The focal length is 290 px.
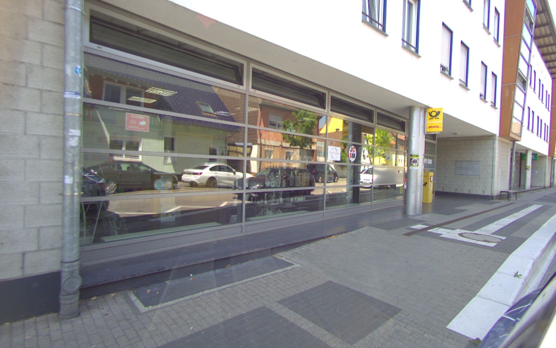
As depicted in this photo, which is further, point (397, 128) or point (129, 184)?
point (397, 128)

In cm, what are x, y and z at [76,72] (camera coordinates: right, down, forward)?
(-220, -107, 318)

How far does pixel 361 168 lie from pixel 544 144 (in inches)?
969

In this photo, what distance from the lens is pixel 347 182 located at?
28.5ft

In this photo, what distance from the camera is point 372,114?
886cm

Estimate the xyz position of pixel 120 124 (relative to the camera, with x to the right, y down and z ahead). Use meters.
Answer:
(-4.24, -1.27, 7.85)

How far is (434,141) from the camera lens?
1309 cm

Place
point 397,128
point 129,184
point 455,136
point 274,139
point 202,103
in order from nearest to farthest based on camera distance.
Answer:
point 274,139 < point 202,103 < point 129,184 < point 397,128 < point 455,136

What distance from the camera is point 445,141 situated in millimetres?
15697

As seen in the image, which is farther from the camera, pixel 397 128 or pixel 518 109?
pixel 518 109

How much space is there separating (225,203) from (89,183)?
13.4 ft

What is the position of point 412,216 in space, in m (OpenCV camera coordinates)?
(3.76, 1.12, 8.25)

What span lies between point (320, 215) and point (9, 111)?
5.68 m

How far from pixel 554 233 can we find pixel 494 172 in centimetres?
882

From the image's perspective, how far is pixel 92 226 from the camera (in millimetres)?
7546

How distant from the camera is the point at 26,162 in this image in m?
2.55

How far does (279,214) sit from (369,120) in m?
3.69

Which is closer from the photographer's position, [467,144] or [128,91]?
[128,91]

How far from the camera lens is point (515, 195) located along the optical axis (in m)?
16.1

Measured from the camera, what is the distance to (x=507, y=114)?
13931mm

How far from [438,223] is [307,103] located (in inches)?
165

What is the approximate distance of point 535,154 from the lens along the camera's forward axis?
80.2ft

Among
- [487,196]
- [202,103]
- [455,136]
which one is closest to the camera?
[202,103]
